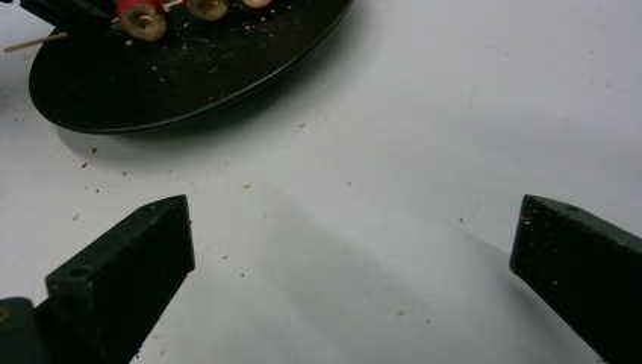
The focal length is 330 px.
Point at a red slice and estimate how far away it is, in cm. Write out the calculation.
Pixel: (137, 23)
Endpoints: (120, 20), (165, 20)
Size in pixels = 165 - 120 = 45 px
Physical size ≈ 2.6 cm
Distance = focal length * physical size / size in pixels = 330 * 2.6 / 45 = 19.1 cm
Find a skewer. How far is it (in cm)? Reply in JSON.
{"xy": [59, 35], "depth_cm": 21.6}
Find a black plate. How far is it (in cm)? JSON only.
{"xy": [109, 87], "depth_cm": 18.8}
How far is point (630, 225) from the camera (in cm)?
10.3
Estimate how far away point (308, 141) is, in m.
0.15
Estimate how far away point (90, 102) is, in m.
0.18
